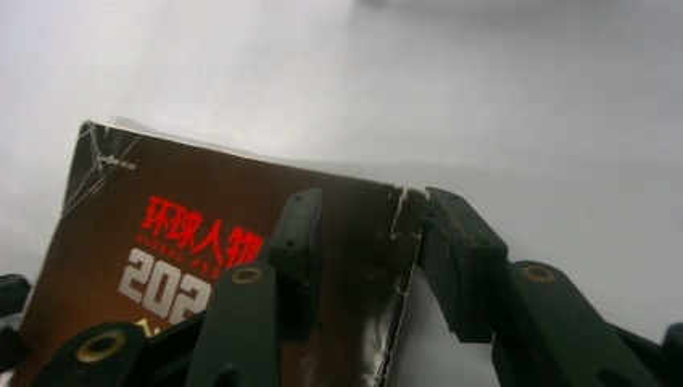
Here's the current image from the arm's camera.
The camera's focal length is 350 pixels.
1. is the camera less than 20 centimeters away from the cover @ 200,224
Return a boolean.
true
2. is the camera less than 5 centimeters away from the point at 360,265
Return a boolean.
false
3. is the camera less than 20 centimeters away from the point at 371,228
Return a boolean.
true
